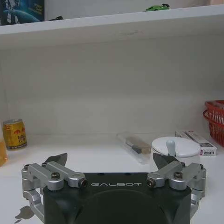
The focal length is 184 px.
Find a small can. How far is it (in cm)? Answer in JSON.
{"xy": [14, 134], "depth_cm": 57.5}
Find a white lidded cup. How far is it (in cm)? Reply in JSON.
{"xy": [175, 150], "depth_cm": 29.6}
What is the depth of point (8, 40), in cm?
49.3
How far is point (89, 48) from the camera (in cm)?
62.2
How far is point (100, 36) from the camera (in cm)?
50.4
